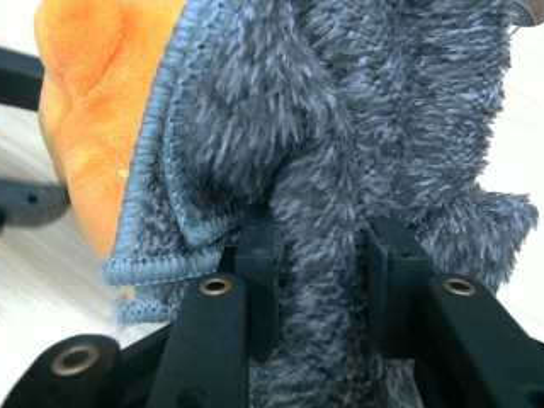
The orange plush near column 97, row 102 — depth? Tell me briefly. Looks like 10.4 centimeters.
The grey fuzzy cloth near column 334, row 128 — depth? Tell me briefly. Looks like 8.3 centimeters.
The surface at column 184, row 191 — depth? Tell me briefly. Looks like 8.9 centimeters.
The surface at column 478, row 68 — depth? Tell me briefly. Looks like 8.8 centimeters.
